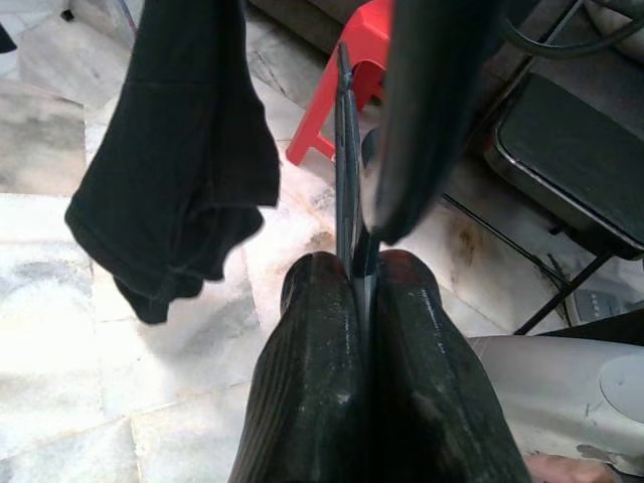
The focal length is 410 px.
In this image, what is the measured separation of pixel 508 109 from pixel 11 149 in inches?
42.45

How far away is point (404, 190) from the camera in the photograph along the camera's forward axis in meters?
0.068

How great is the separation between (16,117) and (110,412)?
0.714 m

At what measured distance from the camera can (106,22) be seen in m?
1.172

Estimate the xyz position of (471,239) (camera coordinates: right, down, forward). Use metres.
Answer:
(0.407, 0.002, 1.155)

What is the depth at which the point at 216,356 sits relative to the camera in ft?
2.698

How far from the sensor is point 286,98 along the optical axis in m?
1.236

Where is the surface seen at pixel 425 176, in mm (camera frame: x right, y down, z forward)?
(16, -10, 66)

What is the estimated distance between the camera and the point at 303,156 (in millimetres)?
1100

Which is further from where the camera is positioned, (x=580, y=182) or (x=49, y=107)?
(x=49, y=107)

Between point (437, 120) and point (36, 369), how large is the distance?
2.899ft

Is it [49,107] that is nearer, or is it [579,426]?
[579,426]

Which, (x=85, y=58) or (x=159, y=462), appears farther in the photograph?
(x=85, y=58)

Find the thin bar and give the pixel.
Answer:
[341,161]

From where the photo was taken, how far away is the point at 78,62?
1070 mm

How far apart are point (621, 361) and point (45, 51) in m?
1.346

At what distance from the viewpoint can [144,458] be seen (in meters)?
0.707

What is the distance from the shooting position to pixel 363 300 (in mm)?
76
